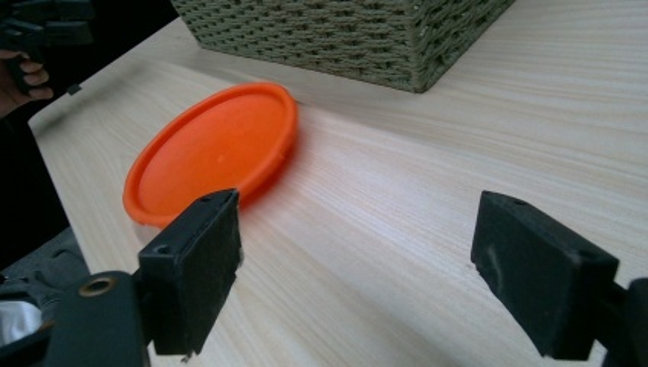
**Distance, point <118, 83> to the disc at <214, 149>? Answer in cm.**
35.5 centimeters

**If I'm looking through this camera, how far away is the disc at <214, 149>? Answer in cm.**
27.7 centimeters

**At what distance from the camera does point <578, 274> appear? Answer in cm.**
6.2 centimeters

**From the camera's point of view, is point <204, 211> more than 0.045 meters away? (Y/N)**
Y

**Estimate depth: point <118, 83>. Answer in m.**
0.516 meters

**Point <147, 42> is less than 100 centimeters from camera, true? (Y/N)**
Y

